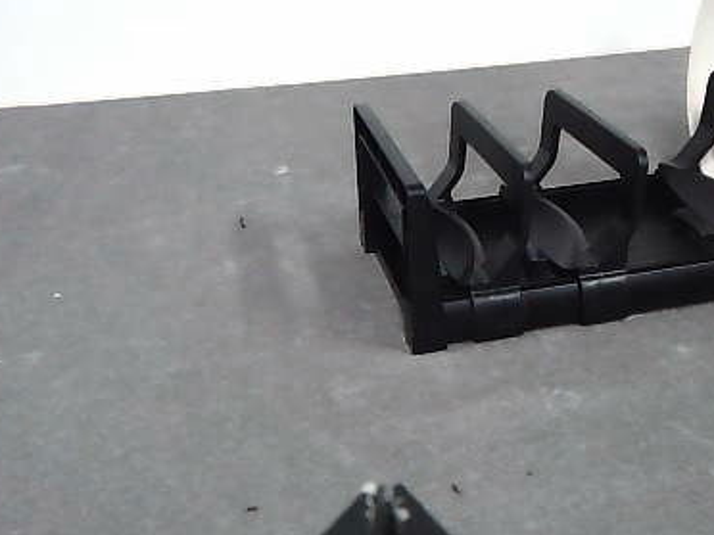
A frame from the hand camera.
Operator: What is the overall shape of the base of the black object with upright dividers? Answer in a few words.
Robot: Long and roughly rectangular
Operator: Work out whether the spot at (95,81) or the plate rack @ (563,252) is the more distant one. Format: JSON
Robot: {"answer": "spot at (95,81)"}
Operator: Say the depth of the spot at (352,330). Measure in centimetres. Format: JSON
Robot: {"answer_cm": 40.2}
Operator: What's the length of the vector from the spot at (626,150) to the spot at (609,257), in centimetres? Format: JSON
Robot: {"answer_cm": 5.6}
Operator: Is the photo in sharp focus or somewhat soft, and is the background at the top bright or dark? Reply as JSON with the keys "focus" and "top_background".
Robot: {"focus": "somewhat soft", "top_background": "bright"}
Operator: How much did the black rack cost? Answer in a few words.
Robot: Can't tell from the photo
